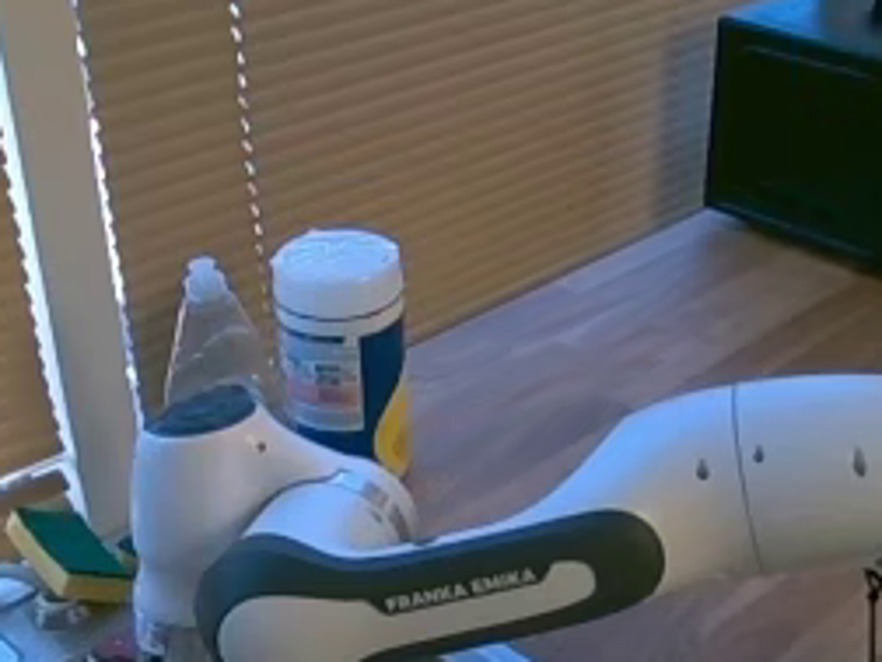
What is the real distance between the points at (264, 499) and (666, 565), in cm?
25.2
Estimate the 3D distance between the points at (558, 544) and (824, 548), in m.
0.15
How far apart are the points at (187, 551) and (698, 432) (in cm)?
31.4
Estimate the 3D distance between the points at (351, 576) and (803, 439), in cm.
25.1
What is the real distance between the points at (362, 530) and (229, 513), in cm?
8.9
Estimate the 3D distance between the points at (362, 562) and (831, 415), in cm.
26.2
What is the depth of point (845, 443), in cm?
73.9
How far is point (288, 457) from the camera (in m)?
0.85
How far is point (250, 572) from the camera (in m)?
0.76
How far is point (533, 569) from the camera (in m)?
0.74
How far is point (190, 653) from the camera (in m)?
0.88
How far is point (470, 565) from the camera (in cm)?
74.2
